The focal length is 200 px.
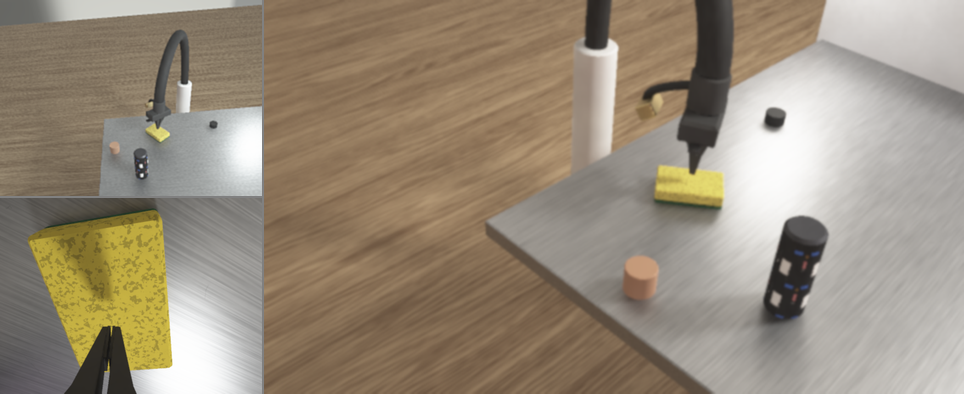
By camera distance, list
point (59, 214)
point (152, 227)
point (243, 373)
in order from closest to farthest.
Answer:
point (152, 227) → point (59, 214) → point (243, 373)

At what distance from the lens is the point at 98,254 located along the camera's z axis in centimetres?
10.0

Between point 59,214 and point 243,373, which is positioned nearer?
point 59,214

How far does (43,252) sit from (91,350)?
5.5 cm

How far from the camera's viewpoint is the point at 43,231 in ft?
0.34

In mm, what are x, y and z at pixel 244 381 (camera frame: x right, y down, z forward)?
(101, 76, 181)

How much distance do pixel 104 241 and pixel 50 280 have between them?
1.52 inches

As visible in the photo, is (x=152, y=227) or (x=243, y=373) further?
(x=243, y=373)

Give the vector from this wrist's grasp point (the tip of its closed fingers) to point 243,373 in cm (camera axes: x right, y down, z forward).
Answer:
(10.8, 4.8, 6.8)

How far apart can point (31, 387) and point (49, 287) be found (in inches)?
5.61

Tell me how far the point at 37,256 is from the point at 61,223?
2.8 centimetres

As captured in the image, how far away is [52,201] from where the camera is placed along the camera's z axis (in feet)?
0.36

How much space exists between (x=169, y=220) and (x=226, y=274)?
52 mm

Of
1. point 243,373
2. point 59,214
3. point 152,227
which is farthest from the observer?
point 243,373

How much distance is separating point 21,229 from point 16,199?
0.02 m

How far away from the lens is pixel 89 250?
99 millimetres

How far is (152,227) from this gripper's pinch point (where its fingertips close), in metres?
0.06

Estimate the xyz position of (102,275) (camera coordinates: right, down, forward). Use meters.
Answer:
(-0.015, -0.011, 0.106)

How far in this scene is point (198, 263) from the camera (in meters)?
0.13

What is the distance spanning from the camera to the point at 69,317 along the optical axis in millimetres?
121

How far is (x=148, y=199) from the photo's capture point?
0.357 feet

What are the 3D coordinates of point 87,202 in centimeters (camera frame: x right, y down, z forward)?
(-2.4, -5.2, 11.0)

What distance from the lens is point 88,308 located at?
0.12 meters

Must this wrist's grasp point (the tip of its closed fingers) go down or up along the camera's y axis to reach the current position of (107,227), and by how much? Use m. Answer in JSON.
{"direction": "up", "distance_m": 0.051}

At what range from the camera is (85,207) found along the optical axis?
0.367ft

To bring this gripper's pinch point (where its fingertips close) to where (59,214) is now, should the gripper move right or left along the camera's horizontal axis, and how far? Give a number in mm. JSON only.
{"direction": "left", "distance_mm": 31}
